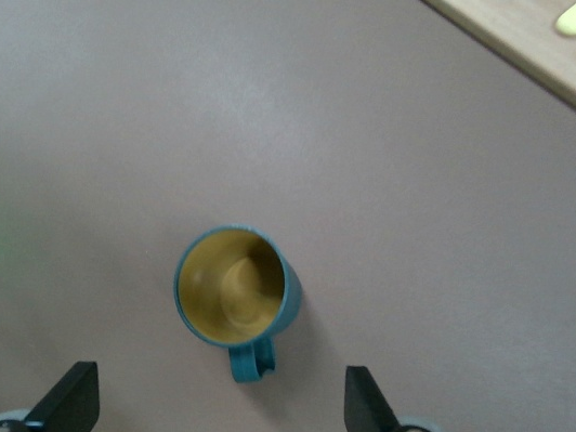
(1) how far left-right is the board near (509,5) relative to the hand
Solution: Right: 24 cm
(2) Fingertips to the cup, what's the distance?
Solution: 22 cm
(3) How far is it, along the gripper's heading, from the fingertips to the board?
Solution: 22 cm
